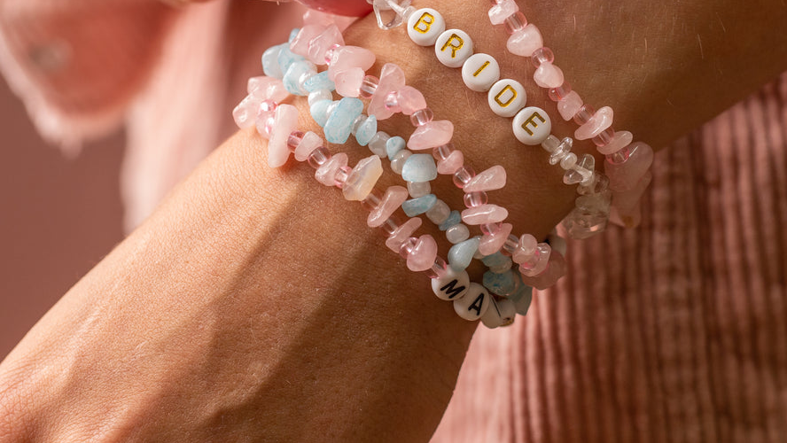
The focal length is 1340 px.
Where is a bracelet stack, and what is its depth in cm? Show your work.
Location: (432, 136)
Edges: (306, 24), (589, 237)
Span in pixels = sqrt((589 - 306)^2 + (237 - 24)^2) = 354 px
True span: about 6.2 cm
Depth = focal length * true span / span in pixels = 1340 * 6.2 / 354 = 23.5 cm
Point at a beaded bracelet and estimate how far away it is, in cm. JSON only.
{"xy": [546, 72], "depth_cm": 23.0}
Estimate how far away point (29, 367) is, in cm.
23.9
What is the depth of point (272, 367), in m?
0.231
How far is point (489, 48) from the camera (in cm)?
23.4
